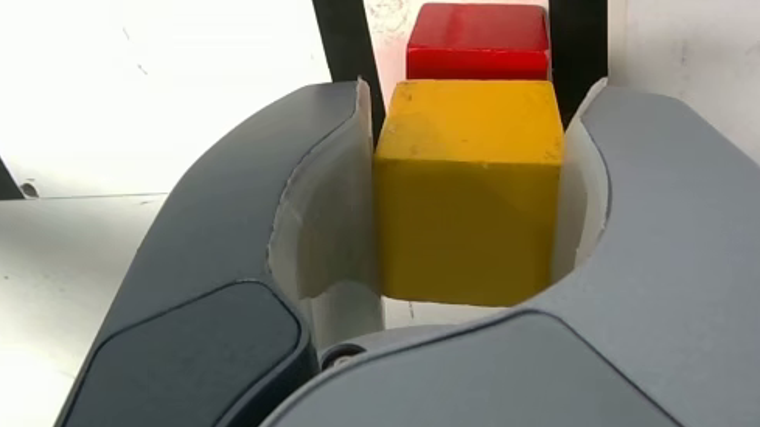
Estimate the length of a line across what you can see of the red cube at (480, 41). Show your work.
Actual size ≈ 3.9 cm
Edges: (409, 40), (549, 42)
Apparent size = sqrt((549 - 409)^2 + (42 - 40)^2) = 140 px
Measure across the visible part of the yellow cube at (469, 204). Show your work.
Actual size ≈ 5.3 cm
Edges: (469, 81), (469, 303)
Apparent size = 303 - 81 = 222 px
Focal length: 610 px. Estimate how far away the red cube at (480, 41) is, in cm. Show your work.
Distance = focal length * actual size / apparent size = 610 * 3.9 / 140 = 17.0 cm
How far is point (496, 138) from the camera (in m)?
0.128
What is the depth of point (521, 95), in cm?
14.4
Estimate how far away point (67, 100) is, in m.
0.257
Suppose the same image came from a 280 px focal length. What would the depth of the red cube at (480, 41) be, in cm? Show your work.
Distance = focal length * actual size / apparent size = 280 * 3.9 / 140 = 7.8 cm
